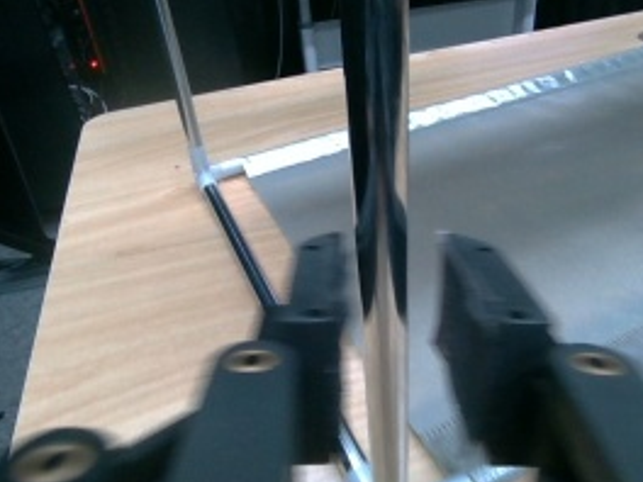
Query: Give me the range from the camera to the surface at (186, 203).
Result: 34.5 cm
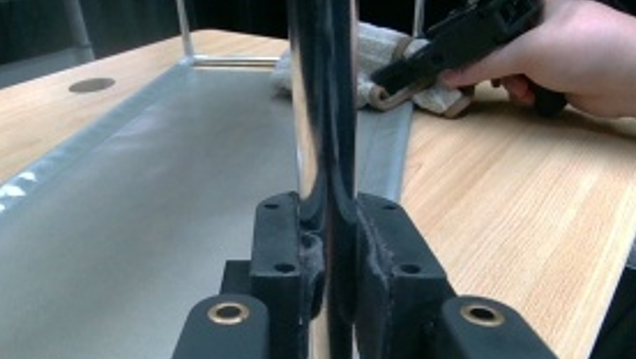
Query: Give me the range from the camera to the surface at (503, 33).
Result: 37.2 cm
